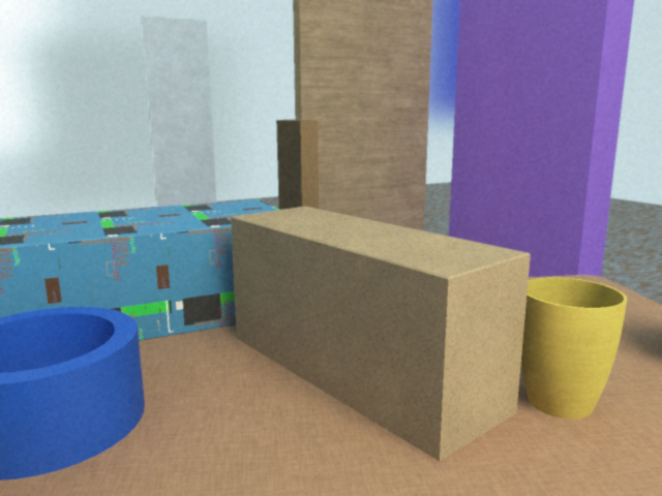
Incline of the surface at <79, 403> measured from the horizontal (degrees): 90
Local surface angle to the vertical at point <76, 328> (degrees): 0
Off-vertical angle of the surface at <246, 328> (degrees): 0
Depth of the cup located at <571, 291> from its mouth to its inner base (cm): 6
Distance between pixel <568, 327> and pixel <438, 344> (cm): 8
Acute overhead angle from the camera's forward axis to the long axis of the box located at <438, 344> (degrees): 40
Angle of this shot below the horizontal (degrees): 14
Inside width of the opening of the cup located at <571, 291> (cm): 5
